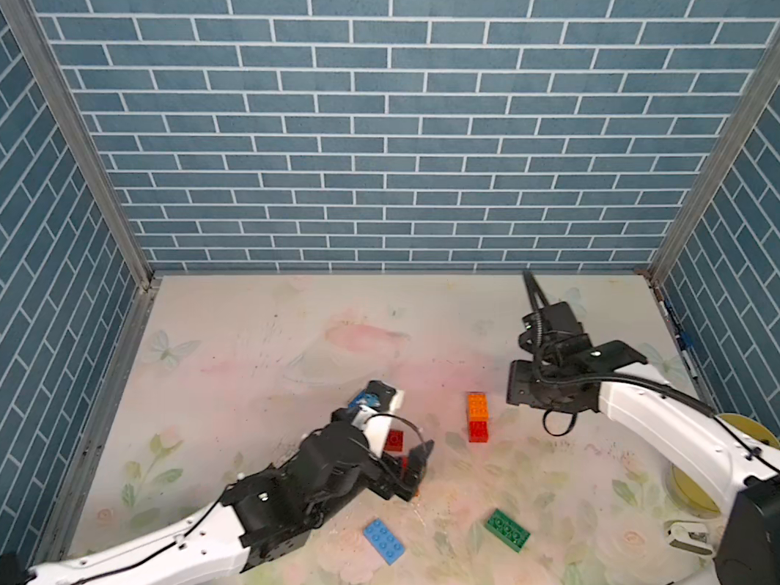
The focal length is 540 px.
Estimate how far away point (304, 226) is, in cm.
117.1
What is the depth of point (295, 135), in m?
1.00
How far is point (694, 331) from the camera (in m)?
1.15
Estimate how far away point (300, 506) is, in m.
0.57
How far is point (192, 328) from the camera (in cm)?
113.4
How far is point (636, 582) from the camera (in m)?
0.82
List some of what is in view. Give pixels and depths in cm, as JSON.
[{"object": "long green lego brick", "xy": [516, 536], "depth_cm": 85.1}, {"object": "long blue lego brick", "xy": [377, 532], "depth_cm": 85.3}]
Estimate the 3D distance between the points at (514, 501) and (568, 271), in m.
0.60
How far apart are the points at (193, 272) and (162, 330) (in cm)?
19.8
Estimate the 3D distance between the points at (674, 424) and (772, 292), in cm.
56.5
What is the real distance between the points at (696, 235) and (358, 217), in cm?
71.7
